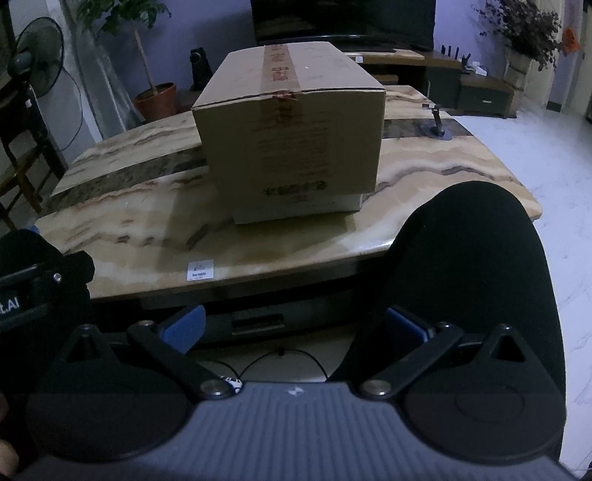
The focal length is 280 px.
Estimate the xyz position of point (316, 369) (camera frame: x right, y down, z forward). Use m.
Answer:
(0.054, 0.333, 0.672)

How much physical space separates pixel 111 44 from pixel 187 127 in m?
1.247

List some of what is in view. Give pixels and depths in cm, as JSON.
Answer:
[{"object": "small white label", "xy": [200, 270], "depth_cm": 40.4}, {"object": "small stand", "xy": [437, 127], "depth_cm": 62.2}, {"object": "closed brown cardboard box", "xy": [292, 121], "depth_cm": 29.6}, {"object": "marble table", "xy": [122, 207], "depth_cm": 52.3}]

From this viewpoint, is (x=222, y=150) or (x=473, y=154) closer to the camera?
(x=222, y=150)

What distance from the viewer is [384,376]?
0.199 ft

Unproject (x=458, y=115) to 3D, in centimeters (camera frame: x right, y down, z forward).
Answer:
(114.3, -89.1, 155.1)

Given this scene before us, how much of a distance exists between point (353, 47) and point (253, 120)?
4.595 ft

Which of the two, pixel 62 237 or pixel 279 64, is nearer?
pixel 279 64

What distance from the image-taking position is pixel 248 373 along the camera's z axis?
0.670 meters

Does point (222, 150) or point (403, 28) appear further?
point (403, 28)

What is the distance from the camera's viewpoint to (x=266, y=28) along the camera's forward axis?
1127 mm

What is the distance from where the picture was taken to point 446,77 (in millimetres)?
1325

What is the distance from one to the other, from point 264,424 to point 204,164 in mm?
617

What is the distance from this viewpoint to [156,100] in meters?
1.154

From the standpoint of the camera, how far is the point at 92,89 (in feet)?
3.390

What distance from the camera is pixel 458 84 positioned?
137.0 cm

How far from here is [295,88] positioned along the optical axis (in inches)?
11.01

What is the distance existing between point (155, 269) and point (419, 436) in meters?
0.452
